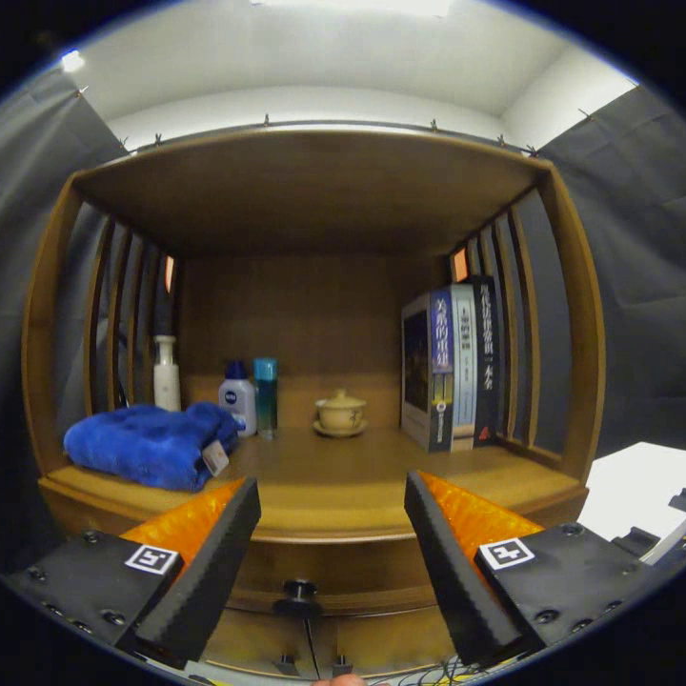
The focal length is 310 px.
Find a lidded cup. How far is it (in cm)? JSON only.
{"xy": [340, 412], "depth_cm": 47.7}
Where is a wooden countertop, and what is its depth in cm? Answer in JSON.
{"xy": [334, 486], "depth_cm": 29.5}
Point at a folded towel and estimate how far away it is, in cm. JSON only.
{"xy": [149, 443], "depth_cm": 25.5}
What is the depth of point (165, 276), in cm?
51.3
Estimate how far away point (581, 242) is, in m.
0.220
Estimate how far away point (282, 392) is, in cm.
56.9
